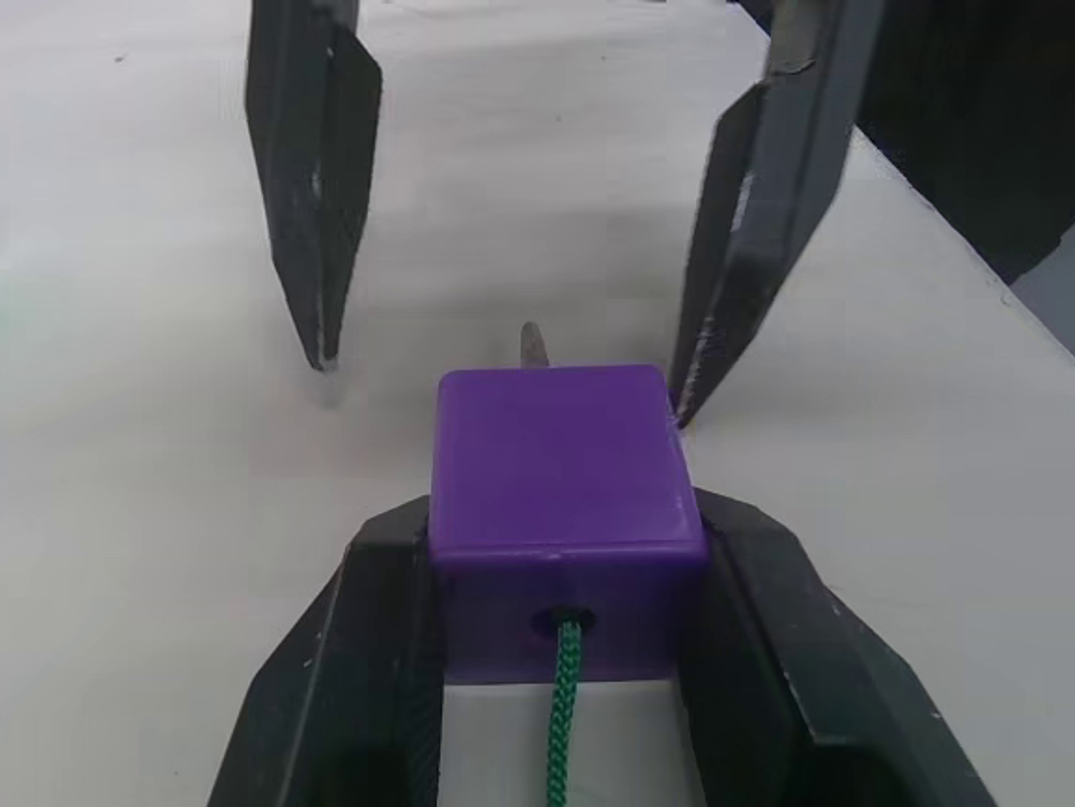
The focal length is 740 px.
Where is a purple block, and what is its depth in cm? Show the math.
Pixel: (566, 505)
Opposite edges: (427, 528), (700, 520)
Size in the image = sqrt((700 - 427)**2 + (528 - 520)**2) = 273 px
Physical size ~ 2.8 cm
Distance from the camera = focal length * physical size / size in the image = 740 * 2.8 / 273 = 7.6 cm
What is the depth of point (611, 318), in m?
0.14
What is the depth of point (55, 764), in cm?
8.8
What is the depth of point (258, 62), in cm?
10.2
